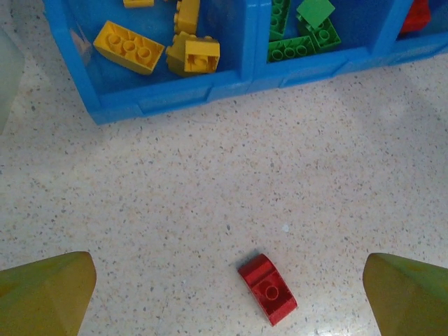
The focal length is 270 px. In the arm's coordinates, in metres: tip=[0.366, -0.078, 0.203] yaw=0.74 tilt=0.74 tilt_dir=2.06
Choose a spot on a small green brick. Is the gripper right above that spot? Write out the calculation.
Small green brick: at (313, 12)
Going straight down, the gripper lands at: (188, 244)
Offset right in the picture: about 0.127 m
Offset up in the picture: about 0.252 m
Picture right, in the arm's axes = (cos(yaw), sin(yaw)) = (cos(0.74), sin(0.74)) = (0.738, 0.674)
Picture up, in the arm's axes = (-sin(yaw), cos(yaw)) = (-0.674, 0.738)
Move = offset right * picture right + offset up * picture up = 0.127 * (0.738, 0.674) + 0.252 * (-0.674, 0.738) = (-0.076, 0.272) m
Goal = tip + move = (0.366, -0.078) + (-0.076, 0.272) = (0.290, 0.194) m
Length of the move = sqrt((-0.076)^2 + 0.272^2) = 0.282 m
Lined up (within 0.02 m)? 0.282 >= 0.02, so no
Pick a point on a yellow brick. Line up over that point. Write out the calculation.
Yellow brick: at (122, 45)
Going straight down, the gripper lands at: (188, 244)
Offset right in the picture: about -0.077 m
Offset up in the picture: about 0.200 m
Picture right, in the arm's axes = (cos(yaw), sin(yaw)) = (cos(0.74), sin(0.74)) = (0.738, 0.674)
Picture up, in the arm's axes = (-sin(yaw), cos(yaw)) = (-0.674, 0.738)
Move = offset right * picture right + offset up * picture up = -0.077 * (0.738, 0.674) + 0.200 * (-0.674, 0.738) = (-0.192, 0.096) m
Goal = tip + move = (0.366, -0.078) + (-0.192, 0.096) = (0.174, 0.018) m
Length of the move = sqrt((-0.192)^2 + 0.096^2) = 0.215 m
Lined up before the move (within 0.02 m)? 0.215 >= 0.02, so no
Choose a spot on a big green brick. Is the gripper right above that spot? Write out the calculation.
Big green brick: at (281, 13)
Going straight down, the gripper lands at: (188, 244)
Offset right in the picture: about 0.098 m
Offset up in the picture: about 0.265 m
Picture right, in the arm's axes = (cos(yaw), sin(yaw)) = (cos(0.74), sin(0.74)) = (0.738, 0.674)
Picture up, in the arm's axes = (-sin(yaw), cos(yaw)) = (-0.674, 0.738)
Move = offset right * picture right + offset up * picture up = 0.098 * (0.738, 0.674) + 0.265 * (-0.674, 0.738) = (-0.106, 0.262) m
Goal = tip + move = (0.366, -0.078) + (-0.106, 0.262) = (0.260, 0.184) m
Length of the move = sqrt((-0.106)^2 + 0.262^2) = 0.283 m
Lined up (within 0.02 m)? 0.283 >= 0.02, so no
